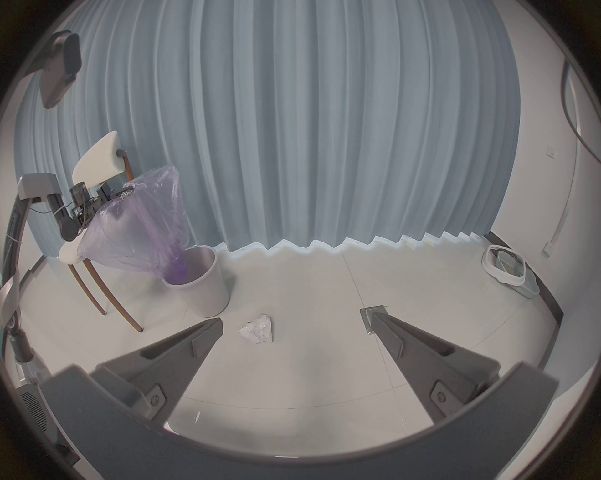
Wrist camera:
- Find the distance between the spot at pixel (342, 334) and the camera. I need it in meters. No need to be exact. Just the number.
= 0.54
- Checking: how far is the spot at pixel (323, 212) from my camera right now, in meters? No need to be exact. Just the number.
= 0.84
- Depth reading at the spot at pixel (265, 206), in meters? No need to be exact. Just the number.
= 0.77
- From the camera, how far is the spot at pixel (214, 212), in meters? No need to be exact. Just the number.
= 0.84
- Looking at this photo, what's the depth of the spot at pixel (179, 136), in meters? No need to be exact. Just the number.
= 0.55
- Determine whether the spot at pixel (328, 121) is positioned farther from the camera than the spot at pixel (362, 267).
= Nope.
